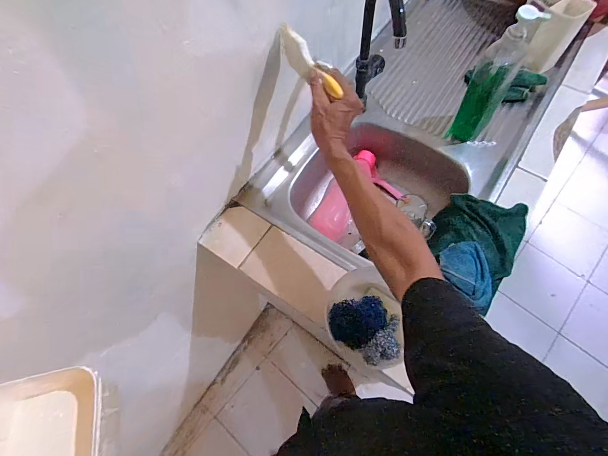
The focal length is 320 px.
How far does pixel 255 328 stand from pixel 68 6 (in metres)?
1.21

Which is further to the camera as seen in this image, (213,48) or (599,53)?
(599,53)

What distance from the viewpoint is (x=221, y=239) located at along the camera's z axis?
0.69 m

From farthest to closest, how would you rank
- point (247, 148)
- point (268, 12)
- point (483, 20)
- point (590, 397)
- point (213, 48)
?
point (590, 397) > point (483, 20) > point (247, 148) > point (268, 12) > point (213, 48)

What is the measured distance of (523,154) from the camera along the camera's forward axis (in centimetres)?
69.0

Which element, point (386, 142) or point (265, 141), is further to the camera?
point (386, 142)

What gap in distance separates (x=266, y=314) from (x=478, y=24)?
123.8cm

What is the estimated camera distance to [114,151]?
43.4 cm

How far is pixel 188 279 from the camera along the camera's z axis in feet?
2.38

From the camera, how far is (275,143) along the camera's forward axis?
752 millimetres

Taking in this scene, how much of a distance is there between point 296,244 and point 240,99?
301mm

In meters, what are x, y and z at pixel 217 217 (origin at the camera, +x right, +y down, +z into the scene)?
(-0.191, -0.022, 0.716)

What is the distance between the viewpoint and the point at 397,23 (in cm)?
49.2

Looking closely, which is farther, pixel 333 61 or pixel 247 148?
pixel 333 61

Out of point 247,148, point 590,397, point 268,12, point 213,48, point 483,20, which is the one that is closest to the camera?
point 213,48

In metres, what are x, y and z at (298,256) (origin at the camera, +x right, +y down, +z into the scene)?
(-0.010, 0.062, 0.673)

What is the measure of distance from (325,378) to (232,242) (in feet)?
2.76

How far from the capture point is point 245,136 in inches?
25.80

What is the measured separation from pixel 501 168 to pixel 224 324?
1.13 metres

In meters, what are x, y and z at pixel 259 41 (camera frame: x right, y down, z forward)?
(-0.075, -0.317, 0.551)

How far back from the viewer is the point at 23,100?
326mm

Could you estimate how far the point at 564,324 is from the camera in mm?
1240

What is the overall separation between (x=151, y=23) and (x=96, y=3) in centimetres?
6.3
